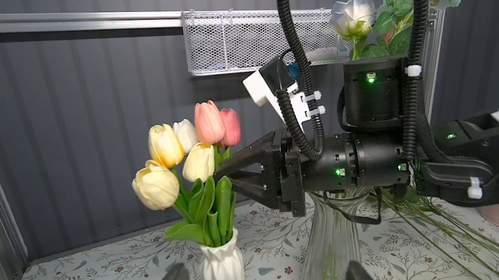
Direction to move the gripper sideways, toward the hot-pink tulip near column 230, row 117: left.
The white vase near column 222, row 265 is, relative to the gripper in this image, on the left.
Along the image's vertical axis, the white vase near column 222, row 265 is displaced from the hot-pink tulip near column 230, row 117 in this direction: down.
